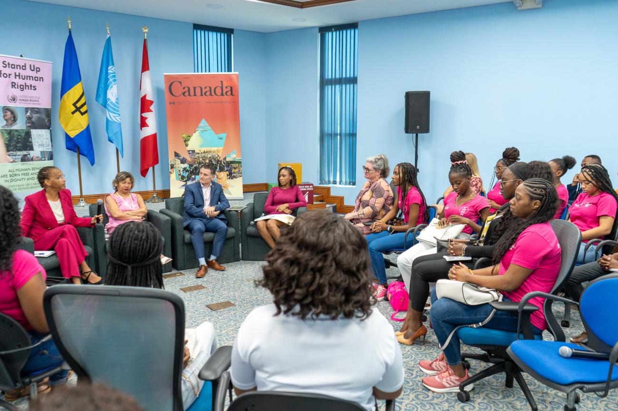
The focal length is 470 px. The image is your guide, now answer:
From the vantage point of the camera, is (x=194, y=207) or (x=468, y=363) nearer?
(x=468, y=363)

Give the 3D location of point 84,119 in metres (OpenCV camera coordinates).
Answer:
(-3.30, -1.26, 6.88)

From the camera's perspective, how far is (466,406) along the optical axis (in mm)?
2686

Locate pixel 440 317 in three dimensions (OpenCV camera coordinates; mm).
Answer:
(757, 648, 2691)

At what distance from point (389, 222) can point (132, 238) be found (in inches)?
138

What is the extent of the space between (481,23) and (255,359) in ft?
23.0

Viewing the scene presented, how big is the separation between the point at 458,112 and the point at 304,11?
290 cm

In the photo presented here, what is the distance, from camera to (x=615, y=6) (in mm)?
6066

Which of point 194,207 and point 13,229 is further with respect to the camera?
point 194,207

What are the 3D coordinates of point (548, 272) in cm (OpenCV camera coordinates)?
(131, 37, 255)

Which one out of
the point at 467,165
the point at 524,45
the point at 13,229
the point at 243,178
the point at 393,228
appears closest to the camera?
the point at 13,229

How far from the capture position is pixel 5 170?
5957mm

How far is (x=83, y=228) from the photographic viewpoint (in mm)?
4742

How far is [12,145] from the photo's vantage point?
6.06 meters

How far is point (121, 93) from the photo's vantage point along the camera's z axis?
299 inches

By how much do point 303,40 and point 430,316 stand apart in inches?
273

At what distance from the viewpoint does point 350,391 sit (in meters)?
1.31

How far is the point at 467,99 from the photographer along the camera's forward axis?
7.18 meters

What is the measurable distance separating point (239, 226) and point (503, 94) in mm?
4333

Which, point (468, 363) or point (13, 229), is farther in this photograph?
point (468, 363)

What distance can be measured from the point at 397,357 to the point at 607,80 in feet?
21.2

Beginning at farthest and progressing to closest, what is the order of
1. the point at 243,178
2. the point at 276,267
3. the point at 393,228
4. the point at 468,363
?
the point at 243,178 > the point at 393,228 > the point at 468,363 > the point at 276,267

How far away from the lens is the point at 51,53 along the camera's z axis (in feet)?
22.5
